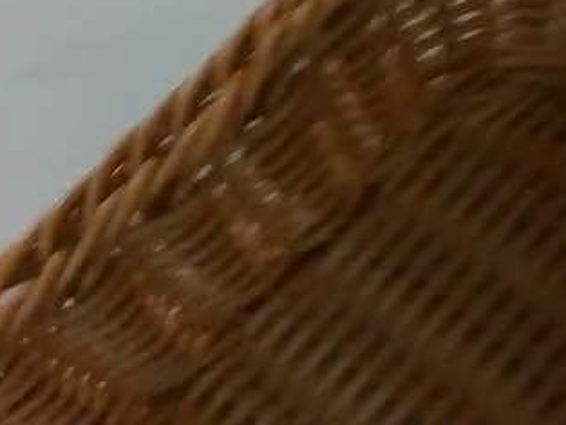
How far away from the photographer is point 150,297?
237 mm

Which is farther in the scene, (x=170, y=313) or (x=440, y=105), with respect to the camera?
(x=440, y=105)

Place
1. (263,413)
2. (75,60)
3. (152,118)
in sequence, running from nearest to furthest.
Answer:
(152,118) < (263,413) < (75,60)

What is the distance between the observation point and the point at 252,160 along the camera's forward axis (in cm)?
23.8

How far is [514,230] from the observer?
26.7cm

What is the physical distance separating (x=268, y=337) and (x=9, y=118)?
93mm

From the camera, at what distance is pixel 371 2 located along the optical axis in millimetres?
241

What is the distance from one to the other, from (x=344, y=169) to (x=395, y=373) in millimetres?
50

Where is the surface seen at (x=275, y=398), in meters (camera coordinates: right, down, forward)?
(-0.002, 0.043, 0.253)

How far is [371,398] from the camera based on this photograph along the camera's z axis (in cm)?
25.3

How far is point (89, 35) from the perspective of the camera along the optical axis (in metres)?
0.30

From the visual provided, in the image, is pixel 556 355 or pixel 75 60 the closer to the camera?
pixel 556 355

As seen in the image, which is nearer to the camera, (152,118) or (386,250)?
(152,118)

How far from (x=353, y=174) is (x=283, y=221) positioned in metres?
0.02

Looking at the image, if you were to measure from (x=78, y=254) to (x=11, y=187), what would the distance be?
0.242 ft

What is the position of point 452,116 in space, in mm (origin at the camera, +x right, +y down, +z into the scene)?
(43, -24, 277)

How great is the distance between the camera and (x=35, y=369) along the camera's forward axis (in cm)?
22.3

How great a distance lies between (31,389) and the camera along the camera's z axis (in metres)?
0.23

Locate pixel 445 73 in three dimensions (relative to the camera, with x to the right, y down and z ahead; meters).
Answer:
(0.040, -0.035, 0.274)

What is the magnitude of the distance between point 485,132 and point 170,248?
3.54 inches

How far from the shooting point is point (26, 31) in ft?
0.98

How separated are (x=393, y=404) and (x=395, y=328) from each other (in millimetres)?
18

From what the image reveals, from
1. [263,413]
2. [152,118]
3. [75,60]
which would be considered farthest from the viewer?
[75,60]
